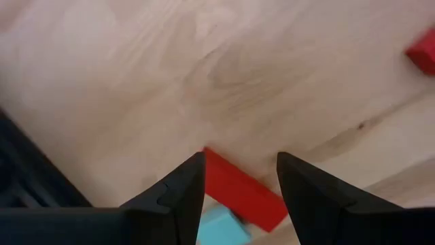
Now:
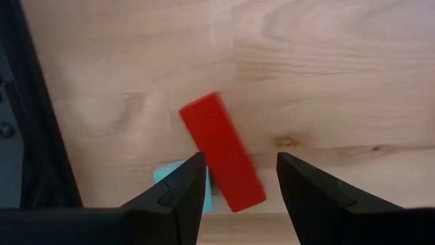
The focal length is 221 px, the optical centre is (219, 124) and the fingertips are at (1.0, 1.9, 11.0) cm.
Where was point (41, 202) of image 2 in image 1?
out of view
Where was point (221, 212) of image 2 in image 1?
[260, 236]
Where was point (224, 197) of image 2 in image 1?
[254, 224]
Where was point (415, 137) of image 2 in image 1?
[389, 101]
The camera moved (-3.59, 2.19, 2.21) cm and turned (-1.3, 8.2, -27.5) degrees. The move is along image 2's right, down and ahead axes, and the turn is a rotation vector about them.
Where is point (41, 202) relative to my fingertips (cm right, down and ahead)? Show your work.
Same point in image 1: out of view, so can't triangulate
Depth by eye ≈ 14.8 cm
Right of the camera ≈ -12.1 cm
Down from the camera ≈ 5.3 cm
From the fingertips = (right, down, depth) − fingertips = (-12.1, 5.3, 14.8) − (1.0, 1.9, 11.0) = (-13.1, 3.4, 3.8) cm
Would the fingertips close on that exact spot? no
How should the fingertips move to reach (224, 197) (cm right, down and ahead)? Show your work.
Same point in image 1: (254, 224)
Lens distortion: small
Without the rotation = (254, 224) rotated by (1.3, -8.2, 27.5) degrees = (175, 216)
Parallax in x = 175 − 224 = -49 px
Pixels from centre = 175 − 219 = -44 px
Depth = (focal length × move right − pixels from centre × move ahead) / parallax = (221 × (-3.59) − (-44) × 2.21) / (-49) = (-793.39 − (-97.24)) / (-49) = -696.15 / (-49) = 14.2 cm
Right of the camera = (x − centre x) × depth / focal length = (224 − 219) × 14.2 / 221 = 0.3 cm
Down from the camera = (y − centre y) × depth / focal length = (197 − 124) × 14.2 / 221 = 4.7 cm
From the fingertips = (right, down, depth) − fingertips = (0.3, 4.7, 14.2) − (1.0, 1.9, 11.0) = (-0.7, 2.8, 3.2) cm
Would the fingertips close on that exact spot? no
